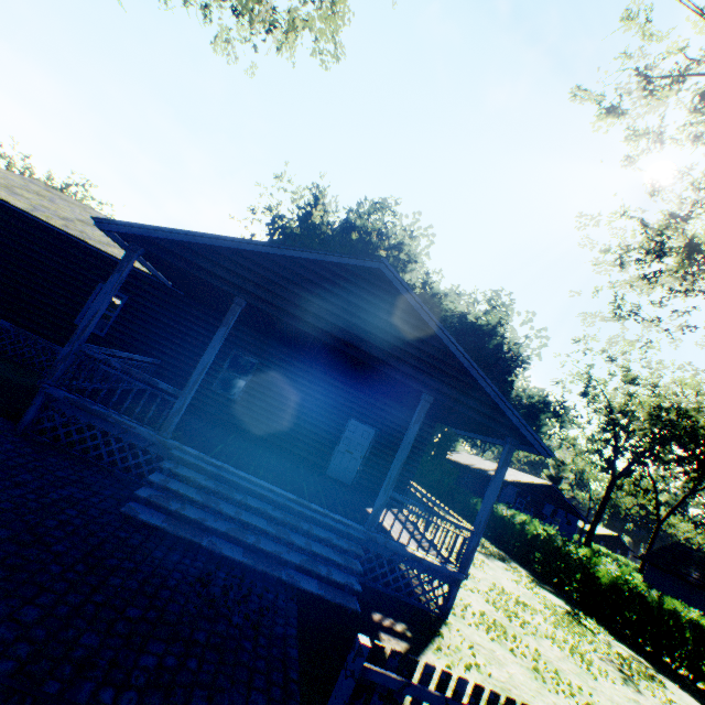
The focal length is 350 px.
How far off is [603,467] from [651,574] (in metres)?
19.3

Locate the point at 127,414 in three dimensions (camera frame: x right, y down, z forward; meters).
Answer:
(-5.20, 1.44, 8.13)

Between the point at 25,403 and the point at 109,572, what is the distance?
21.6 feet

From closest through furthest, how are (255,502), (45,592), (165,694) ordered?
(165,694)
(45,592)
(255,502)

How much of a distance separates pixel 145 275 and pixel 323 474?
8.89 m

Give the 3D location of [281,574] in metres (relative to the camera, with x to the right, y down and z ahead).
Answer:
(-1.26, 3.92, 6.23)

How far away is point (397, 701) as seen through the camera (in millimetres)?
3443

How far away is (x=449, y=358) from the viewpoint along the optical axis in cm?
877

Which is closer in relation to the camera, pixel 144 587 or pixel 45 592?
pixel 45 592

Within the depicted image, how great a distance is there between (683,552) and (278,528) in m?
34.5

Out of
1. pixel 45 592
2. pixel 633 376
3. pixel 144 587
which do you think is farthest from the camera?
pixel 633 376

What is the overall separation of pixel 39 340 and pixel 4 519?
9.36m

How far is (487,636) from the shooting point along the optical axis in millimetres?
8352

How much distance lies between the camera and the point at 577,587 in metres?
17.8

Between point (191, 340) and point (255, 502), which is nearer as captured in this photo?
point (255, 502)

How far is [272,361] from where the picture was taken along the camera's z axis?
508 inches

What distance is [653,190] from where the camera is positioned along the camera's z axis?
1195 centimetres

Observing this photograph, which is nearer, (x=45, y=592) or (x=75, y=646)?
(x=75, y=646)

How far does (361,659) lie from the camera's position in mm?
3340

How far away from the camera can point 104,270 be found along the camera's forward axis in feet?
40.1

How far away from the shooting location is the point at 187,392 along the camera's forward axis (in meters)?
7.63

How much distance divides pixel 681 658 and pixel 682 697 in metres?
3.03

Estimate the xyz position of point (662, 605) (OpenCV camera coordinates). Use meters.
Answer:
(12.51, 10.20, 14.22)
